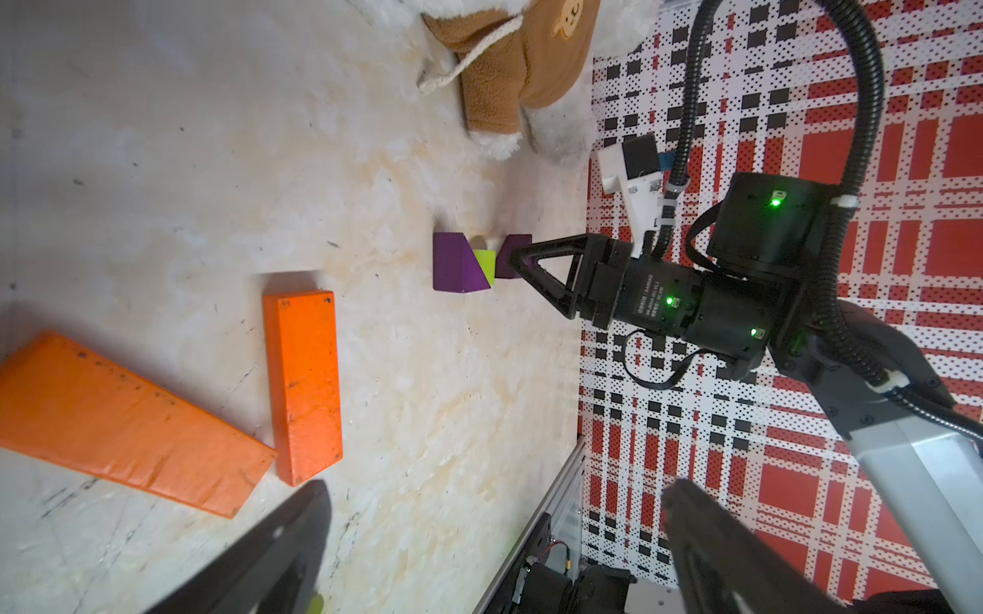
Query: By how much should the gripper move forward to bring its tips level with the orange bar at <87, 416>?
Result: Approximately 0.022 metres.
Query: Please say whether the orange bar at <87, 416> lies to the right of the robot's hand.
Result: No.
